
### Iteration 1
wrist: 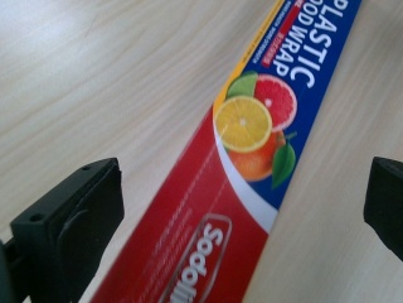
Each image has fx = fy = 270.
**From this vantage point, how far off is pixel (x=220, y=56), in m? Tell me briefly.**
Estimated at 0.221m.

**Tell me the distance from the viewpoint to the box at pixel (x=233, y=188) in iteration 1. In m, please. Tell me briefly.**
Its depth is about 0.123m.


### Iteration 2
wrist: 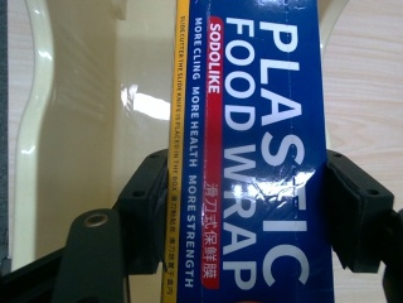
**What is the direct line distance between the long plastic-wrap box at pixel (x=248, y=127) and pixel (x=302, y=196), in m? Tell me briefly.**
Roughly 0.029m in a straight line.

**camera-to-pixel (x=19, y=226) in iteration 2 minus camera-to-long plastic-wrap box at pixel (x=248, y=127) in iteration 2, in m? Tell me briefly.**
0.041m farther.

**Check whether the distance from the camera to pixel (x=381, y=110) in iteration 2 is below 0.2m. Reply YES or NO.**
NO

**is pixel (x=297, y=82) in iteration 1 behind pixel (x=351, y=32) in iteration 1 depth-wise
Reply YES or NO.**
NO

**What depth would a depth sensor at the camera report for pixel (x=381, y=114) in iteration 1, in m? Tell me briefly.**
It's about 0.205m away.

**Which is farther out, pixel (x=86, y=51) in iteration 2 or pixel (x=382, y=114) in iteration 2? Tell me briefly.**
pixel (x=382, y=114) in iteration 2

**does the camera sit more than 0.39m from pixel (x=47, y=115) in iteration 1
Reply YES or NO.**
NO

